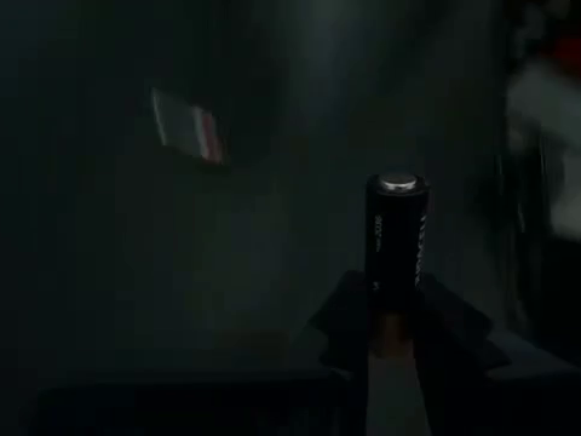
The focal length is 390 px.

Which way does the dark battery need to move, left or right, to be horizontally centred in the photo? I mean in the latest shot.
Left.
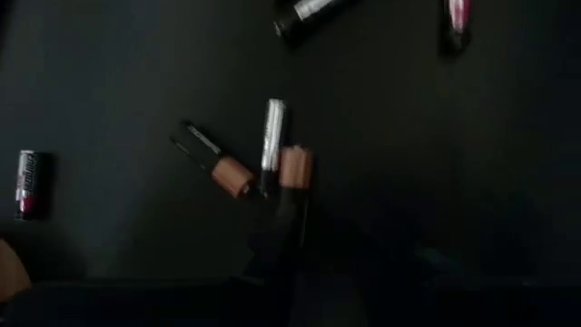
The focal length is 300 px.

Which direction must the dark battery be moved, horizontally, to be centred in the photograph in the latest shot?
Right.
